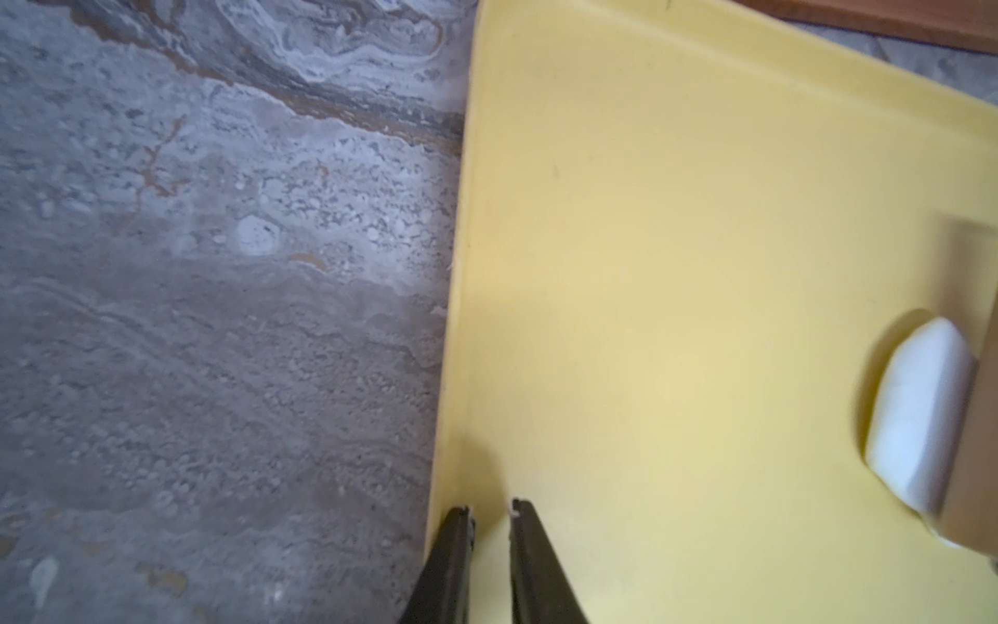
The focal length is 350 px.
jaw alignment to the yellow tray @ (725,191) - Right by 8.4 centimetres, then up by 7.0 centimetres
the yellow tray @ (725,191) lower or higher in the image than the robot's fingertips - Higher
